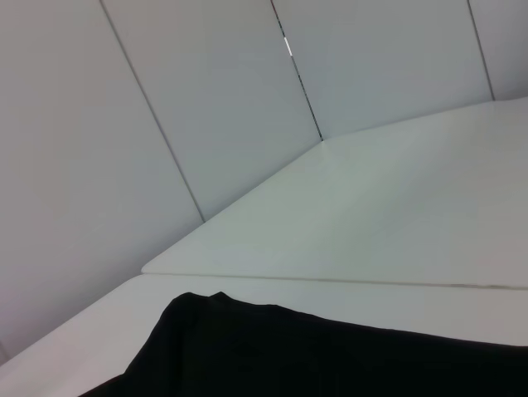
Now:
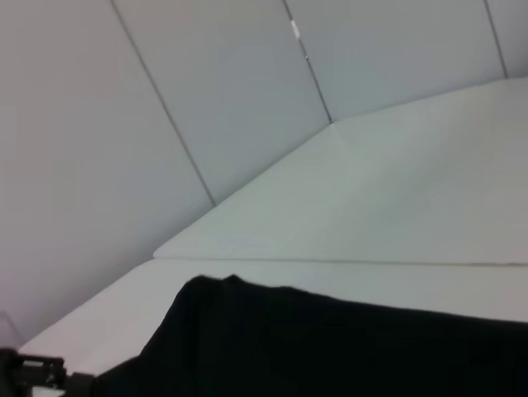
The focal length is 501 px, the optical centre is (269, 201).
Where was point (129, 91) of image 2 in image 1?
[121, 106]
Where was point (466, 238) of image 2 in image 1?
[451, 260]
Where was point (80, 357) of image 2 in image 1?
[66, 374]
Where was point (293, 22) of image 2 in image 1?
[285, 39]
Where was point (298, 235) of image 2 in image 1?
[287, 253]
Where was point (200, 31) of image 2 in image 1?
[193, 48]
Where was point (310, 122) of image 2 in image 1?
[301, 139]
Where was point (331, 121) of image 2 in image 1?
[321, 138]
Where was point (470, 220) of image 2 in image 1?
[456, 242]
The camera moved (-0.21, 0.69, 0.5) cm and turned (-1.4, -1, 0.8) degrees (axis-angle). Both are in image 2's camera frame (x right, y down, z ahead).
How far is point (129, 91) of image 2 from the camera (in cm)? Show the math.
Match in image 1: (121, 106)
Lens distortion: small
Corrected for the turn = (121, 106) rotated by (1.4, 1, -0.8) degrees = (128, 96)
Parallax in y = 96 − 91 = 5 px, too small to triangulate
Depth ≈ 85.8 cm
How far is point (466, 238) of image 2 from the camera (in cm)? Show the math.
Match in image 1: (451, 260)
Lens distortion: small
Corrected for the turn = (451, 260) rotated by (1.4, 1, -0.8) degrees = (461, 245)
Parallax in y = 245 − 238 = 7 px, too small to triangulate
Depth ≈ 46.3 cm
